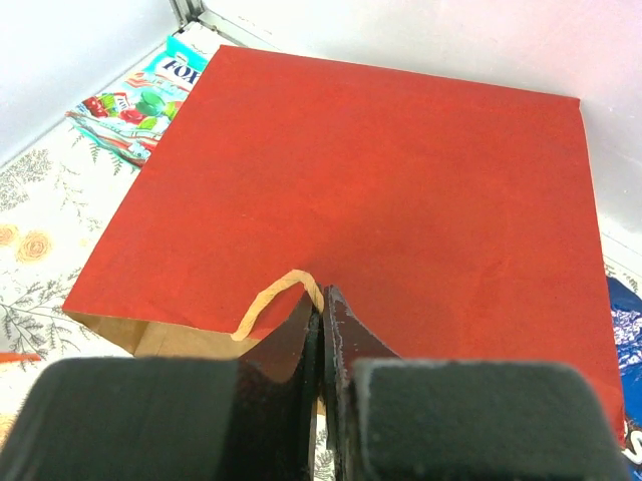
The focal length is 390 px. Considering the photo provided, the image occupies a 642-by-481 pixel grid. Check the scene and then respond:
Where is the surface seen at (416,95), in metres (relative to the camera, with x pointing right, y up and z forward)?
(0.072, 0.117, 0.305)

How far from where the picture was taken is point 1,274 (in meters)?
0.39

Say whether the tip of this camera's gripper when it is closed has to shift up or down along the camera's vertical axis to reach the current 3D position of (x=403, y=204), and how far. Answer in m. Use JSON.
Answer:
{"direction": "up", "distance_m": 0.044}

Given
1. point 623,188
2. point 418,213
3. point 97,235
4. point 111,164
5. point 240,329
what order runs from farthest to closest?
point 111,164
point 97,235
point 623,188
point 418,213
point 240,329

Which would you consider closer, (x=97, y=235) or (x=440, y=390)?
(x=440, y=390)

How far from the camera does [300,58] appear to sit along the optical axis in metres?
0.34

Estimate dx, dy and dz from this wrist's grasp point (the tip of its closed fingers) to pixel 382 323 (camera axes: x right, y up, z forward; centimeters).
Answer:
(3.1, -2.2, 5.6)

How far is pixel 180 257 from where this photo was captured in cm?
23.2

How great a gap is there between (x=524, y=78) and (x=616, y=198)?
0.15 meters

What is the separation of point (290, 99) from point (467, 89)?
0.460 ft

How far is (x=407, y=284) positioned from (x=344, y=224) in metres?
0.05

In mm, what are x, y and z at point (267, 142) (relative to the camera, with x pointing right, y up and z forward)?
(-41, 73, 280)

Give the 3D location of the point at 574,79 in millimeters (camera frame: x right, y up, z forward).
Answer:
(197, 130, 305)

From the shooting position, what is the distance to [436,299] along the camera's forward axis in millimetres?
214

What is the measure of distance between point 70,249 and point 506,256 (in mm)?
409

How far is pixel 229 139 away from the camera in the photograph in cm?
28.4

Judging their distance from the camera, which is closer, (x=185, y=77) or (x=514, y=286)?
(x=514, y=286)

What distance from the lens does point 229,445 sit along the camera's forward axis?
30mm

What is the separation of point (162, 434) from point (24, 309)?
450mm

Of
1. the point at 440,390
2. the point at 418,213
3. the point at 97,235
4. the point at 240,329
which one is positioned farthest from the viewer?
the point at 97,235

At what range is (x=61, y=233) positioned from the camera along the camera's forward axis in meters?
0.41

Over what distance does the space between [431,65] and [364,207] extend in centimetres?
22.1

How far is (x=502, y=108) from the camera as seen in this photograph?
0.30 meters

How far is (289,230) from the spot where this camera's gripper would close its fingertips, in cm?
9.6

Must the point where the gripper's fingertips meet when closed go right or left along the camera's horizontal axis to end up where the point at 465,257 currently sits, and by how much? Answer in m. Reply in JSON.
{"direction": "right", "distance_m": 0.083}

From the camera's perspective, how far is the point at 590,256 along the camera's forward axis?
23.0cm
